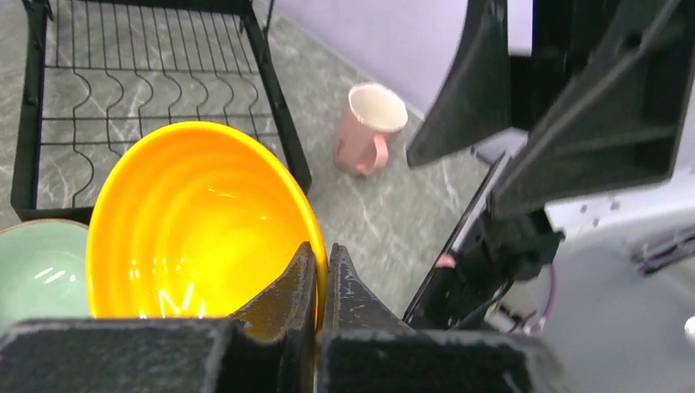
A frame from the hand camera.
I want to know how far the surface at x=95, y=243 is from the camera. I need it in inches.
6.9 in
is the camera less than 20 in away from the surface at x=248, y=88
no
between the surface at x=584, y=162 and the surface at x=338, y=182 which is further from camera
the surface at x=338, y=182
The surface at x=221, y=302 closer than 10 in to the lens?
yes
